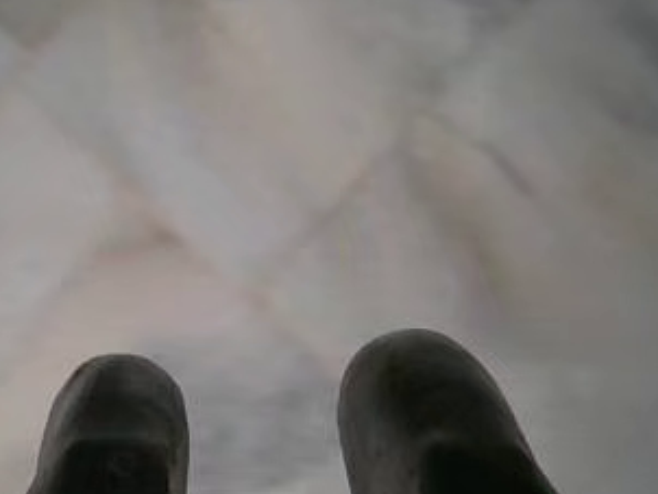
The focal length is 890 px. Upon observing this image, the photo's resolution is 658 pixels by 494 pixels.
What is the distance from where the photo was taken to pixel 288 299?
69.5cm

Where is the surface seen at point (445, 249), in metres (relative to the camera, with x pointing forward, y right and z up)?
(0.703, 0.087, -0.004)

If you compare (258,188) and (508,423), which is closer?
(508,423)

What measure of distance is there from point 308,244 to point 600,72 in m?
0.28

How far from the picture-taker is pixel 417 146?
72.2cm

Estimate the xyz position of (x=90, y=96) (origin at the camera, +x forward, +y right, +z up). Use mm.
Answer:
(744, -201, 126)

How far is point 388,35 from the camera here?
0.75m

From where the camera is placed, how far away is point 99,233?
0.71 m

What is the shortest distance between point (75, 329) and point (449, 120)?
1.116ft

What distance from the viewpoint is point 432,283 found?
697mm

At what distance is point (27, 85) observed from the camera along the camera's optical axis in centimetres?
75.5

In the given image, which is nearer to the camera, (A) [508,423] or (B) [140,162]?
(A) [508,423]

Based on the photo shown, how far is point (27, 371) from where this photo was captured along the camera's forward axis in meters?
0.69

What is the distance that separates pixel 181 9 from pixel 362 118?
18.0 cm

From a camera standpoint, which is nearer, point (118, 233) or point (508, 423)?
point (508, 423)

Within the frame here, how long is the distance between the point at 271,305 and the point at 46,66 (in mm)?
289

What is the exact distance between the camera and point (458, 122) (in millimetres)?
730

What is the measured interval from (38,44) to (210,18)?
0.15 meters

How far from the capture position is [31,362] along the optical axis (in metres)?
0.69

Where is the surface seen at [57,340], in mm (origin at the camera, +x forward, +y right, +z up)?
(691, -219, -75)

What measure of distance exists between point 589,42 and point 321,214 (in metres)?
0.27
